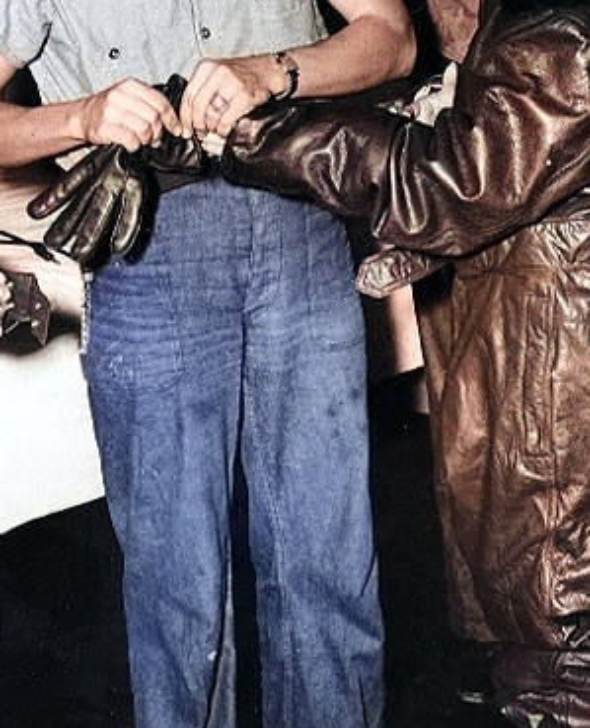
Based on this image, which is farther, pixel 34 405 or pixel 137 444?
pixel 34 405

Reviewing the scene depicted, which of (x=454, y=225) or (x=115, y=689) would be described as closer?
(x=454, y=225)

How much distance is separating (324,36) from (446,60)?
3.57 ft

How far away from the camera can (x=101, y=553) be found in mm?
4444

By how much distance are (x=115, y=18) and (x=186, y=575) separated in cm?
98

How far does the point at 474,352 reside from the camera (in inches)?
114

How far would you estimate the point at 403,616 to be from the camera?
13.8 ft

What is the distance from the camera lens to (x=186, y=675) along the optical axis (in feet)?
9.92

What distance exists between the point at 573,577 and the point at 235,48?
1.09 metres

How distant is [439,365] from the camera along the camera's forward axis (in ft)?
10.4

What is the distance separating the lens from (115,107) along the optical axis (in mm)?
2703

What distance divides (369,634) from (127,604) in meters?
0.47

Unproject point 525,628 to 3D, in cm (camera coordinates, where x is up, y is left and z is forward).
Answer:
(-46, -40, 289)

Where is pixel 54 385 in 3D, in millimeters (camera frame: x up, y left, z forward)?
(-48, 530, 3670)

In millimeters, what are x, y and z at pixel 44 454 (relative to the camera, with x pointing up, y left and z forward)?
(-200, 552, 3671)

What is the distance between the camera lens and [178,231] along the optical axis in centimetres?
287

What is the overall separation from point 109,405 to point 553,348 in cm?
78

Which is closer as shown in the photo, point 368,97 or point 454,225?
point 454,225

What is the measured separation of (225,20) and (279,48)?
0.12 metres

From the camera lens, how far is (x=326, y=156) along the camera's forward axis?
276 cm

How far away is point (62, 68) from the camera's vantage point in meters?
2.89
